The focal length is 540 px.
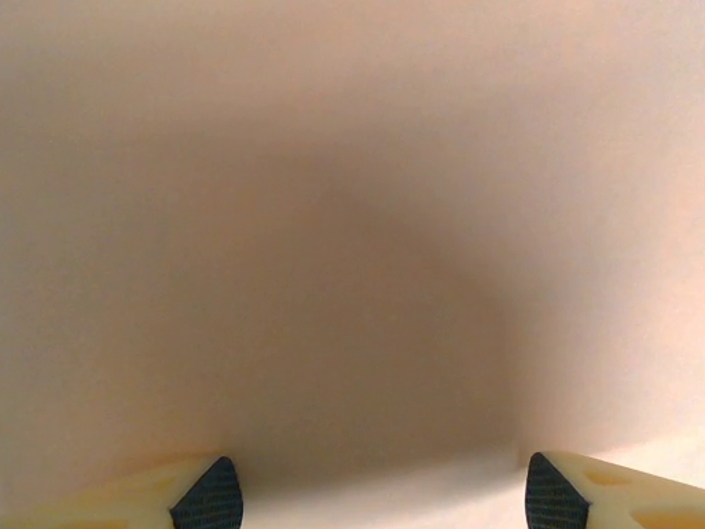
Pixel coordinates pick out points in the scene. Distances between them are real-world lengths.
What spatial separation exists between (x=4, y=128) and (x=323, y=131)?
1.76 inches

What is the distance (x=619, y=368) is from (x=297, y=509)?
6.4 cm

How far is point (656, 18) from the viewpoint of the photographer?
0.082m

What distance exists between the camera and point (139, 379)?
8.7 cm

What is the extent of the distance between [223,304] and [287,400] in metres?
0.020

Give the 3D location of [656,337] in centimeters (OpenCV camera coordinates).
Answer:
(5.5, 1.3, 9.5)

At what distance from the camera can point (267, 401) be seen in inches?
3.55

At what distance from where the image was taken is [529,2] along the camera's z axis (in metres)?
0.079

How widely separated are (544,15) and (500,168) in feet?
0.076

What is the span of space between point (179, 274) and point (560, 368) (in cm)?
6.7

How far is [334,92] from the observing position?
0.262 ft

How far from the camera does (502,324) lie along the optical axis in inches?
3.59

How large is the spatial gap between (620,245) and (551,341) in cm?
2.0

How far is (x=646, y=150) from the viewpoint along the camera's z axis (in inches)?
3.40

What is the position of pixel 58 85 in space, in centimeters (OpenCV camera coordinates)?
(-4.1, -2.5, 7.6)

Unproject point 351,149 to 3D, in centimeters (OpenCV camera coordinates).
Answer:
(0.0, -1.7, 8.2)

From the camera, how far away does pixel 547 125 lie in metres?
0.084

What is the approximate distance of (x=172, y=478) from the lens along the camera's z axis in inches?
3.12
